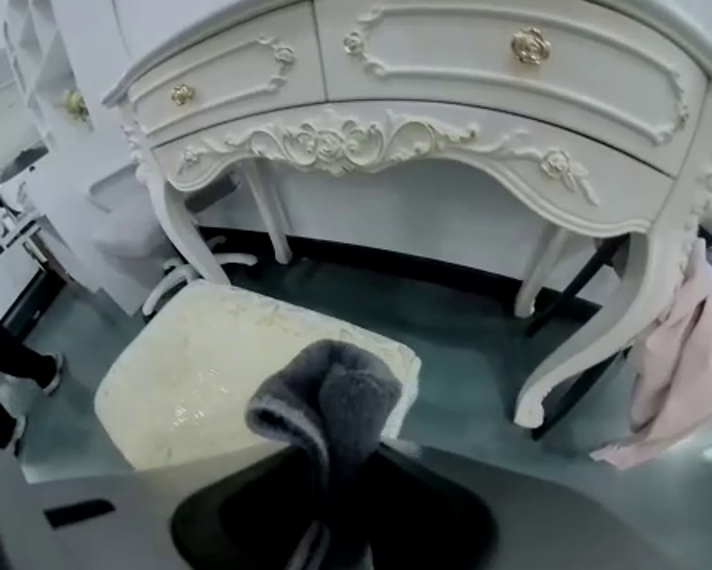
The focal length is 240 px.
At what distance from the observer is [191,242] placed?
1.854ft

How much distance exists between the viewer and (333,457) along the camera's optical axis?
8.1 centimetres

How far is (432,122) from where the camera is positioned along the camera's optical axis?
0.233m

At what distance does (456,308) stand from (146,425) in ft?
2.878

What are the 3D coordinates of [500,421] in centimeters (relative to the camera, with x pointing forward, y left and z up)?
(55.3, -40.8, -36.5)

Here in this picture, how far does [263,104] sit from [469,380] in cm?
78.6

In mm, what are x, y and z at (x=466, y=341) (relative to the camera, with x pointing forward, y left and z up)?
(737, -361, -177)

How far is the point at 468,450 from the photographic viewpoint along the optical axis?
1.686ft

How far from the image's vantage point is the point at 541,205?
234 mm

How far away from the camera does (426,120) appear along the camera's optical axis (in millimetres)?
235

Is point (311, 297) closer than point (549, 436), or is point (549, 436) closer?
point (549, 436)

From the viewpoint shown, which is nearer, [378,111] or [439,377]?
[378,111]

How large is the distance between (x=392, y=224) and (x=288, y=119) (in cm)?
59.1

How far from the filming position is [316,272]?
1010 mm

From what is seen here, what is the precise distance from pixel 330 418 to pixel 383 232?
829 millimetres

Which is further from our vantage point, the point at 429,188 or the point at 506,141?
the point at 429,188

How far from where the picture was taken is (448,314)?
816 mm
